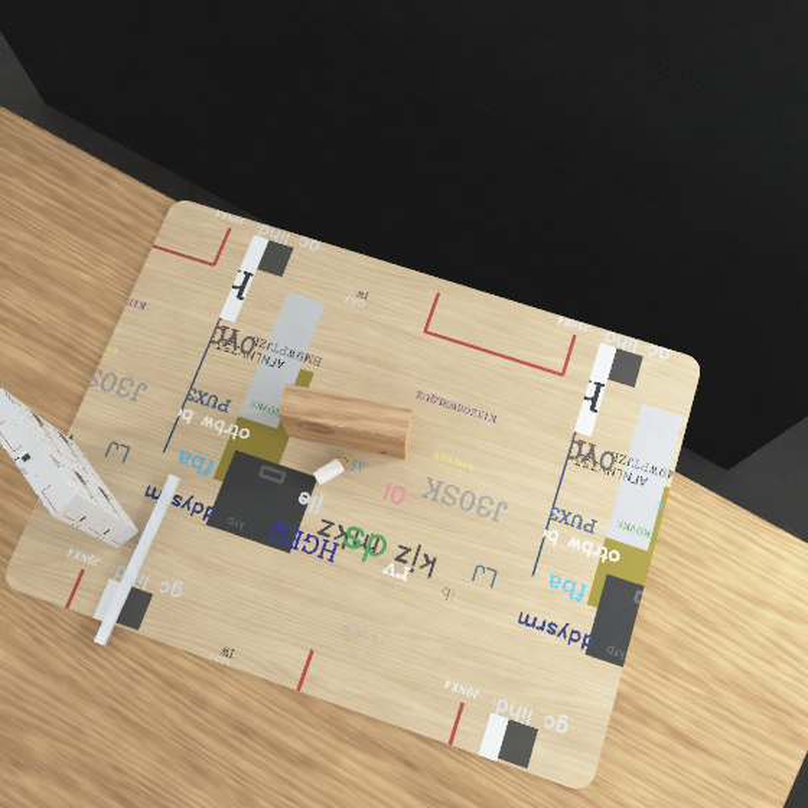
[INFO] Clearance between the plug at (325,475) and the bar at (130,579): 12cm
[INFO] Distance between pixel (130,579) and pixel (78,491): 15cm
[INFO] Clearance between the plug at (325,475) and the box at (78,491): 16cm
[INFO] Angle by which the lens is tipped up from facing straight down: 17°
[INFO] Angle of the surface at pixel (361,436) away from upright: 1°
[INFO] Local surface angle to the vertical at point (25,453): 90°
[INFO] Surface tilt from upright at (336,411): 90°
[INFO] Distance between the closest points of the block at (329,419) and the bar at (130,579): 10cm
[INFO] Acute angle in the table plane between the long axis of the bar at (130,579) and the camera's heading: 21°
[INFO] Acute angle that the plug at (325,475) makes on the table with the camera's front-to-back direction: 57°
